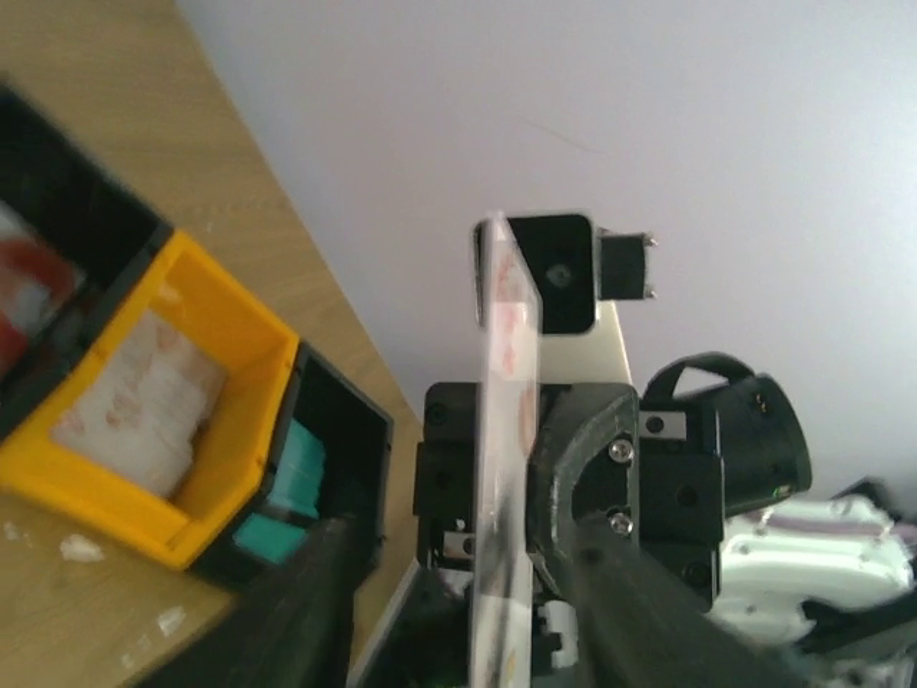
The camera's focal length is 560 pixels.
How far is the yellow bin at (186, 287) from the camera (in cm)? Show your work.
Real size ~ 18.3 cm
Edges: (85, 522), (262, 304)
Apparent size = sqrt((262 - 85)**2 + (522 - 304)**2) = 281 px
Depth = focal length * real size / apparent size = 560 * 18.3 / 281 = 36.5 cm
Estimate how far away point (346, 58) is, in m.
0.655
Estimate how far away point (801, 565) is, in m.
0.336
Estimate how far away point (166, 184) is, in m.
0.506
